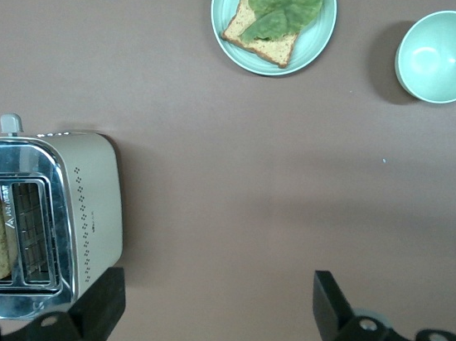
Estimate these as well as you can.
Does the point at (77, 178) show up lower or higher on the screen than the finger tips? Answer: higher
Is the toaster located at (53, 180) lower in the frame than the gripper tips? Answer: no
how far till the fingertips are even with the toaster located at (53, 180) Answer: 24.0 cm
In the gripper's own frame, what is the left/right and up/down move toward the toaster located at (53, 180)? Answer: 22.5 cm left, 2.4 cm up
